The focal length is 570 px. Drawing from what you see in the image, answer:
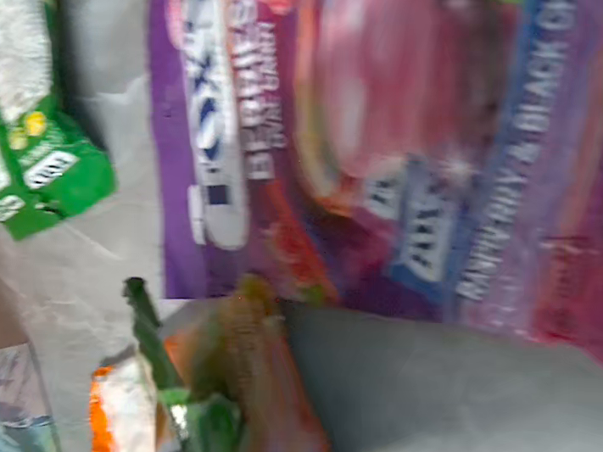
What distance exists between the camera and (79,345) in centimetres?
31.9

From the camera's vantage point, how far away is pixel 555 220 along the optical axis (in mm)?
133

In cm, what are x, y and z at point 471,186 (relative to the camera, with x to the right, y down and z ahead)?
(3.6, -0.8, 14.1)

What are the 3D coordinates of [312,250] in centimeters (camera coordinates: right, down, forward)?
(0.1, 0.7, 18.0)

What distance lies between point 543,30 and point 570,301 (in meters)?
0.05

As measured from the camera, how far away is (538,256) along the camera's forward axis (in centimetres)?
13.7

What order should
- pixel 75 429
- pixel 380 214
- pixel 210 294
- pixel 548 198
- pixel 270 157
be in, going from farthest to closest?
1. pixel 75 429
2. pixel 210 294
3. pixel 270 157
4. pixel 380 214
5. pixel 548 198

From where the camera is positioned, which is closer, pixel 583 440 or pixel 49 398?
pixel 583 440

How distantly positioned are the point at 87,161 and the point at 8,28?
0.260 ft

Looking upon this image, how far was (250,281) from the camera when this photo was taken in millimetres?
202

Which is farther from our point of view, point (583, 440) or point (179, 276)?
point (179, 276)

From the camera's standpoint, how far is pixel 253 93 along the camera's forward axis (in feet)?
0.60

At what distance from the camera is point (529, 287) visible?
0.459 ft

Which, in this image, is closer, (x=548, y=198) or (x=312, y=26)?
(x=548, y=198)

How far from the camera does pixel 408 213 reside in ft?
0.50

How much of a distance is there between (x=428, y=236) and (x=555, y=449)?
63 millimetres

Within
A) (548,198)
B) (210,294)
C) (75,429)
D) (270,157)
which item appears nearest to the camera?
(548,198)

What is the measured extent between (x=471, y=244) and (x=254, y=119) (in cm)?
7.7

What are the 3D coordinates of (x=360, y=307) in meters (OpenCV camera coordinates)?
(0.015, 0.023, 0.178)

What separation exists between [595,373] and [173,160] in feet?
0.52

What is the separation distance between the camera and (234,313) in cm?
20.3

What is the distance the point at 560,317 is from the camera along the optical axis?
13.7 cm

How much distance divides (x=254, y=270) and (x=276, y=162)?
1.61 inches
